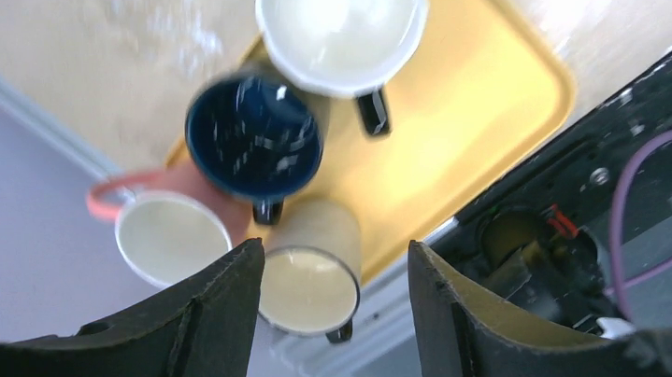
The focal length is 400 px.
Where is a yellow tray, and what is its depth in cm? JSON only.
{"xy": [480, 91], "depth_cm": 32.3}
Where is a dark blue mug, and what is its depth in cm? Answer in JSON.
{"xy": [252, 126], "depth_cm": 33.0}
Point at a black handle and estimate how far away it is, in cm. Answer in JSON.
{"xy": [374, 112], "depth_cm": 23.5}
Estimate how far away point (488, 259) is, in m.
0.339
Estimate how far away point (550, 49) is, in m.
0.308
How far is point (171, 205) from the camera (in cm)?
27.8
